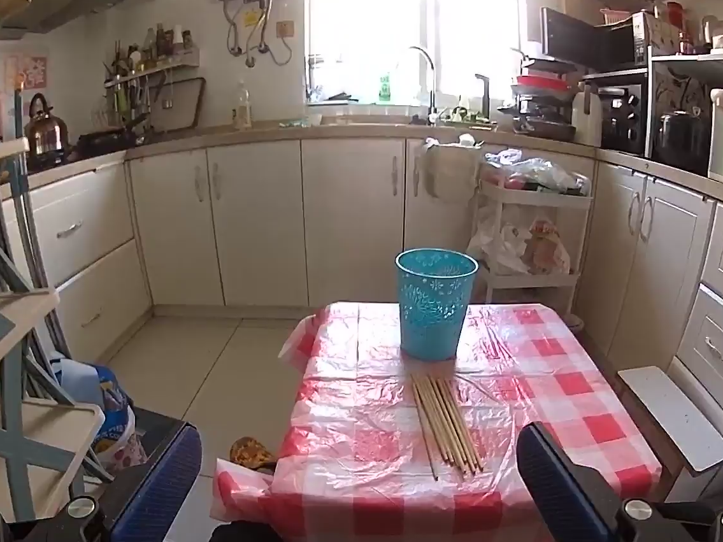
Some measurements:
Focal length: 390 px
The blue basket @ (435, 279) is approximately 109 millimetres in width.
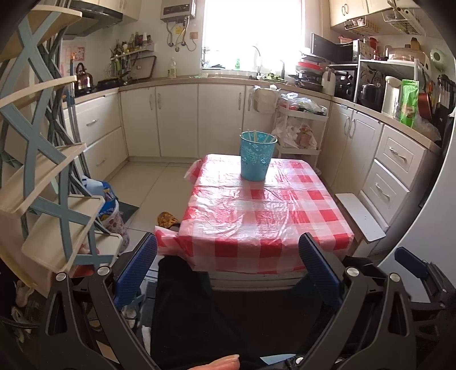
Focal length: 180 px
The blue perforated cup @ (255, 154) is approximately 111 millimetres in width.
